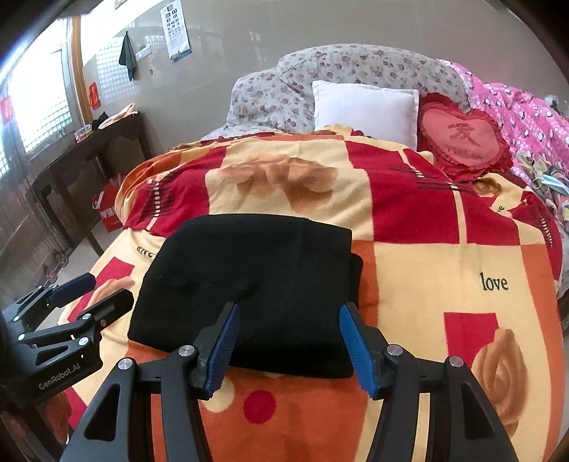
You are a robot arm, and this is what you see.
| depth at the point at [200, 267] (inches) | 7.9 |
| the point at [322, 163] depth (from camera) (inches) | 14.8 |
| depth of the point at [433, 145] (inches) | 23.3 |
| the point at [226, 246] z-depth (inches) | 8.2 |
